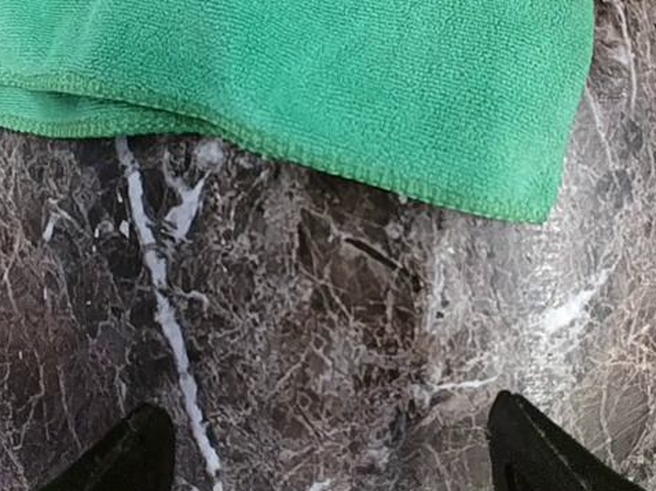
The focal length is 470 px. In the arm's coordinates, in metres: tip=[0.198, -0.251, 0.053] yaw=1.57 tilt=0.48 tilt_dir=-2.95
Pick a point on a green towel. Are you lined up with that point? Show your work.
Green towel: pixel (367, 14)
Where the gripper would land: (345, 364)
Offset right in the image ≈ 0.009 m
Offset up in the image ≈ 0.099 m
Image right, in the arm's axes = (cos(yaw), sin(yaw)) = (cos(1.57), sin(1.57)) = (0.001, 1.000)
Image up, in the arm's axes = (-sin(yaw), cos(yaw)) = (-1.000, 0.001)
Move = offset right * image right + offset up * image up = 0.009 * (0.001, 1.000) + 0.099 * (-1.000, 0.001) = (-0.099, 0.009) m
Target = tip + move = (0.198, -0.251) + (-0.099, 0.009) = (0.099, -0.242) m
Length of the move = sqrt((-0.099)^2 + 0.009^2) = 0.099 m
Lined up (within 0.02 m)? 0.099 >= 0.02, so no
